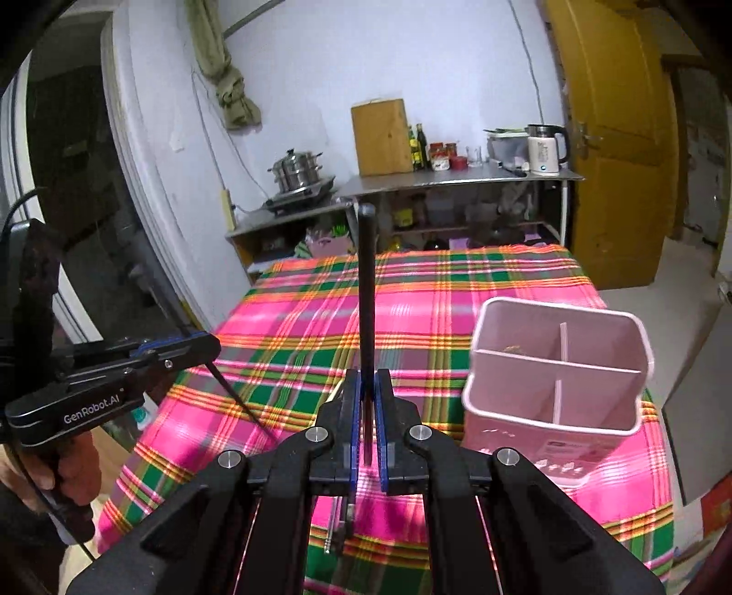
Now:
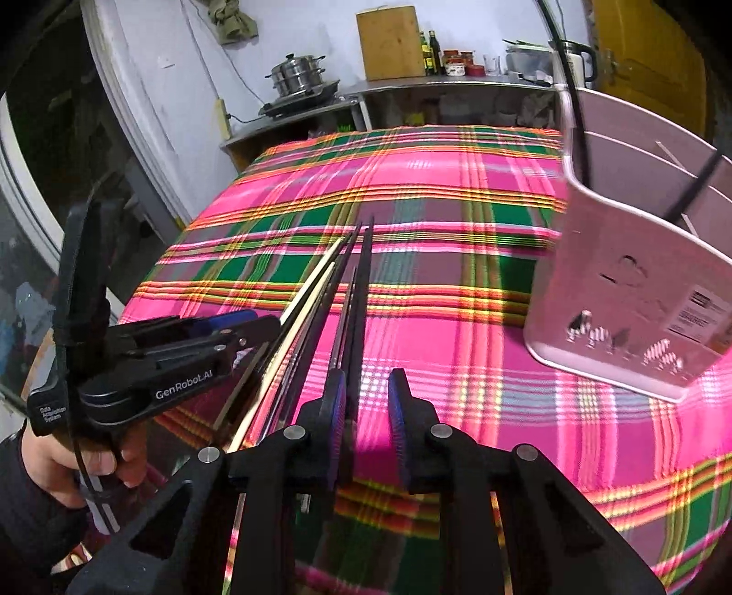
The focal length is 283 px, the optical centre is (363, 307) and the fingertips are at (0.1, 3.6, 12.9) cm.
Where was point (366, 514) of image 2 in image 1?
[362, 553]
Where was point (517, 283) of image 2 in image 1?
[459, 419]
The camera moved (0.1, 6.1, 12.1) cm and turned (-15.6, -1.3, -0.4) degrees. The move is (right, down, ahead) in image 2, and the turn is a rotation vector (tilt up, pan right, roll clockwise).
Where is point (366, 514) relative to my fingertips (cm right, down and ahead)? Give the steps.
Same point in image 1: (362, 553)
Lens distortion: too large to triangulate
Depth ≈ 11.6 cm
Right of the camera ≈ 0.2 cm
Down from the camera ≈ 10.6 cm
From the fingertips = (right, down, depth) - fingertips = (0.2, 10.6, 11.6) - (0.1, 3.6, 12.9) = (0.1, 7.0, -1.3) cm
Would closing now pinch that exact spot? no
